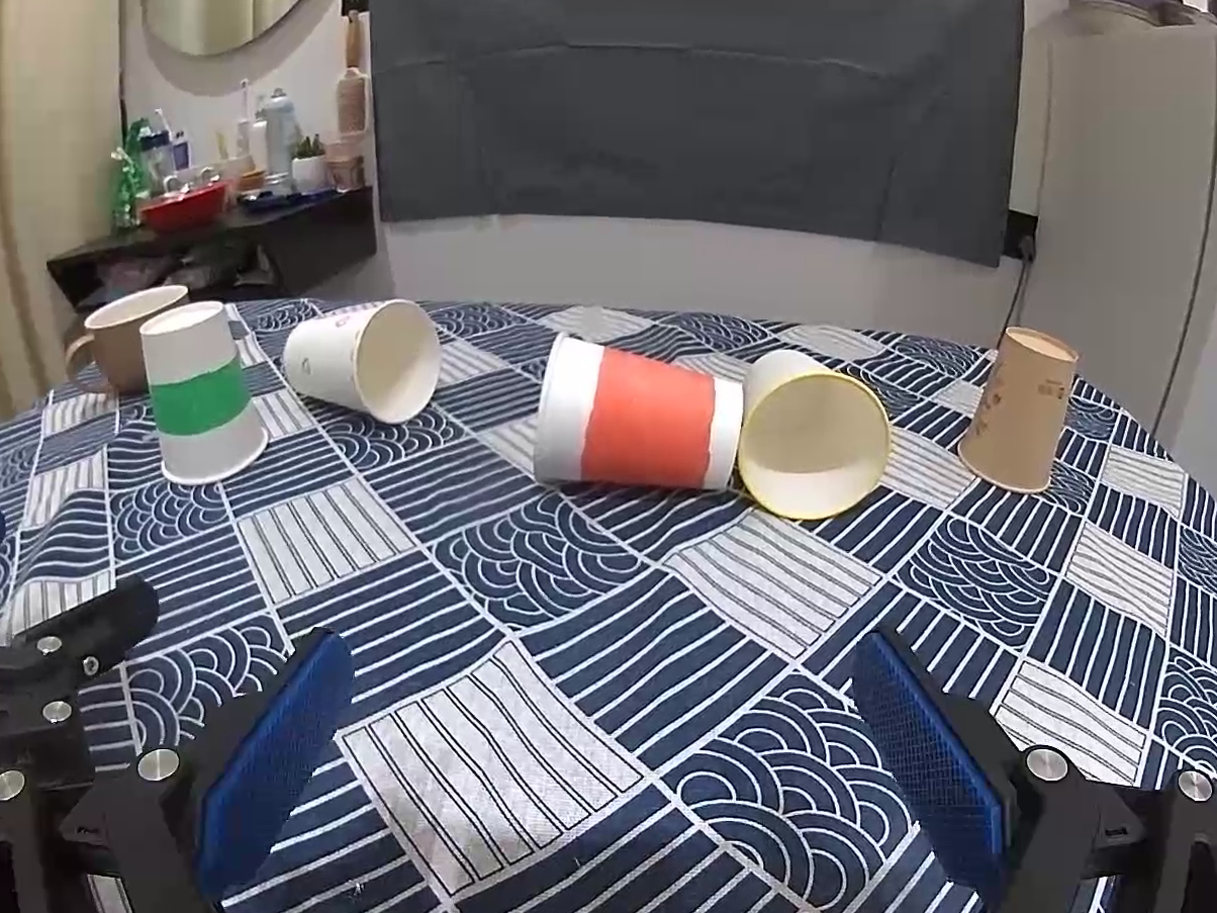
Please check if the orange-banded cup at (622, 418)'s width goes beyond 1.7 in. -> Yes.
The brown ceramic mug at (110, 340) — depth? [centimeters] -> Roughly 37.1 cm.
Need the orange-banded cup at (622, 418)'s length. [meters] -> Roughly 0.090 m.
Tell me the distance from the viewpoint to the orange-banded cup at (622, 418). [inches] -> Roughly 10.8 in.
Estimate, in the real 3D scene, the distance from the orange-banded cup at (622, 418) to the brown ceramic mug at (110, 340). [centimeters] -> Roughly 40.9 cm.
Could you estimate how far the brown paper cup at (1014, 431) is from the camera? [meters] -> Roughly 0.308 m.
